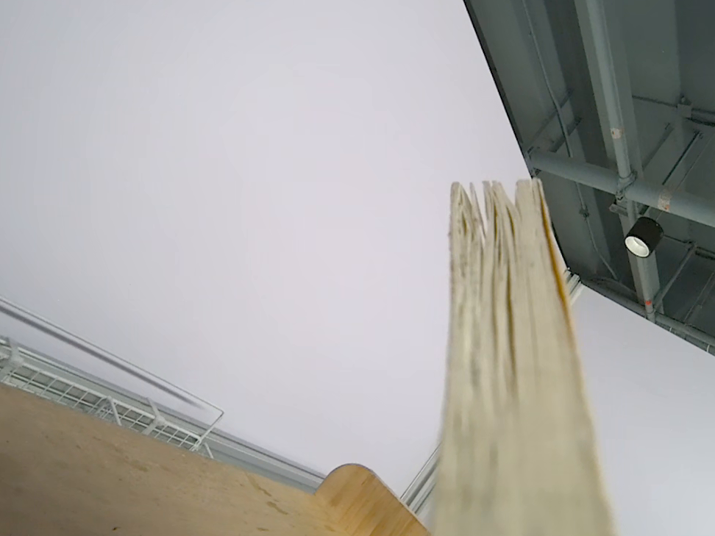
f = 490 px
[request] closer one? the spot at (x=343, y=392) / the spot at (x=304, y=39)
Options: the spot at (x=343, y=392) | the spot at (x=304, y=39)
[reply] the spot at (x=304, y=39)
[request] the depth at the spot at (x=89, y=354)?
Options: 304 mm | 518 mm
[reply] 518 mm
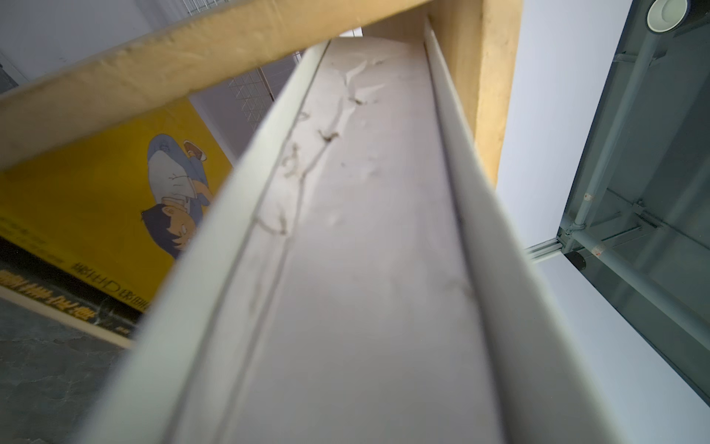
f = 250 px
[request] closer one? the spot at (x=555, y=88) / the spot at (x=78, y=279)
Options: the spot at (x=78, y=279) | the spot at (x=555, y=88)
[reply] the spot at (x=78, y=279)
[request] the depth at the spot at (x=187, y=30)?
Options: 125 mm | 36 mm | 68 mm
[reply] 68 mm
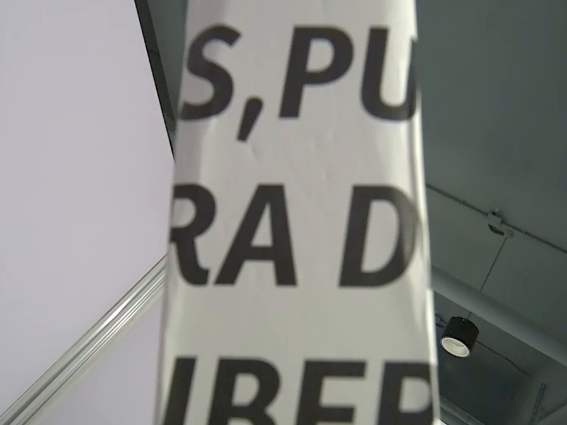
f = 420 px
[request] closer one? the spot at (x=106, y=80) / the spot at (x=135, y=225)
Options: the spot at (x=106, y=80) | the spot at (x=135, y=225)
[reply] the spot at (x=106, y=80)
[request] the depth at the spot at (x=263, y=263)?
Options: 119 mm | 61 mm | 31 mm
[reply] 61 mm
